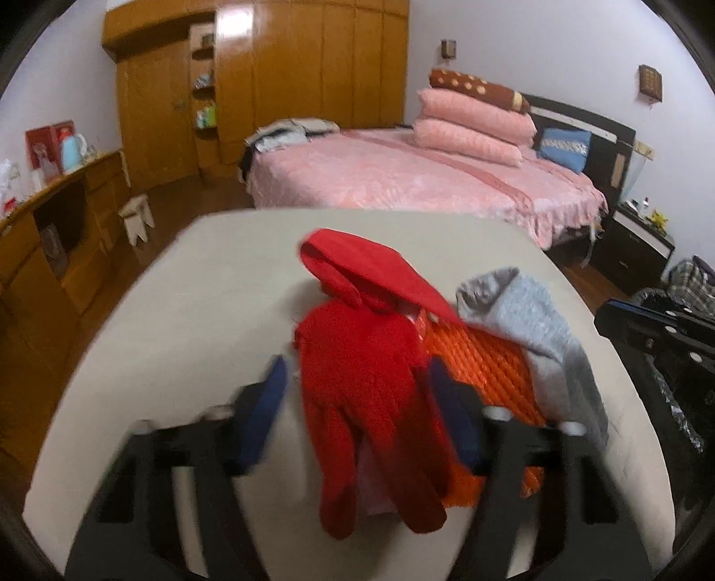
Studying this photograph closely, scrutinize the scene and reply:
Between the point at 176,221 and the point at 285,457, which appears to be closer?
the point at 285,457

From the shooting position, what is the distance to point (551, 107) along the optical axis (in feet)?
4.57

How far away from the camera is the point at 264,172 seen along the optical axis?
1135 millimetres

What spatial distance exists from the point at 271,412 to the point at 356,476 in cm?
5.8

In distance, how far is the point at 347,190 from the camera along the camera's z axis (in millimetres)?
643

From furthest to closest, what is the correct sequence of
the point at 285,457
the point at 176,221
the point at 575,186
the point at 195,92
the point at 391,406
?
the point at 195,92
the point at 176,221
the point at 575,186
the point at 285,457
the point at 391,406

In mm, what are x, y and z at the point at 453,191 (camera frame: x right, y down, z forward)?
(271, -295, 724)

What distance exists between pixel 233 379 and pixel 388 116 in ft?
12.24

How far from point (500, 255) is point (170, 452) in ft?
1.28

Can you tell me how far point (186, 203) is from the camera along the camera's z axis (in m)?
2.00

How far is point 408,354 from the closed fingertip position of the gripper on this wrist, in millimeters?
26

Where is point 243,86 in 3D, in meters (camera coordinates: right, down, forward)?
(-1.209, -2.148, 2.068)

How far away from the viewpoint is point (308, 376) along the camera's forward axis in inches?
5.54

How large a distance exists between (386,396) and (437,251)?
259 millimetres

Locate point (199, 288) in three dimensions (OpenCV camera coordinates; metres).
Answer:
(-0.178, -0.005, 0.270)

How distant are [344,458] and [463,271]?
10.01 inches

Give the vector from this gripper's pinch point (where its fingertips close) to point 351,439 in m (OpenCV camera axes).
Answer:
(-0.004, 0.034, -0.014)

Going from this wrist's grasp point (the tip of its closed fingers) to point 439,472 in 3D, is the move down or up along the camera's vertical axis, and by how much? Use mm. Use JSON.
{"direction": "down", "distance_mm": 46}

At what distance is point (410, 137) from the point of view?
5.084ft

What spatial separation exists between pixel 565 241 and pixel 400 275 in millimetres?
1334

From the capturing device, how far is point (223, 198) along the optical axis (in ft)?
6.66

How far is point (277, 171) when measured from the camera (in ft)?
3.12

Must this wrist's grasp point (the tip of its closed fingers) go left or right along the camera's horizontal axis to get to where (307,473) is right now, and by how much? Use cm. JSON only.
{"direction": "left", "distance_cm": 3.1}

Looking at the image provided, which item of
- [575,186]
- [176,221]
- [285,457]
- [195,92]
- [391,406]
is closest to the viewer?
[391,406]

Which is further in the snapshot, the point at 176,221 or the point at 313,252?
the point at 176,221

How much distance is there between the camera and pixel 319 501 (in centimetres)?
12.3

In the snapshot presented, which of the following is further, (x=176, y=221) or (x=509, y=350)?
(x=176, y=221)
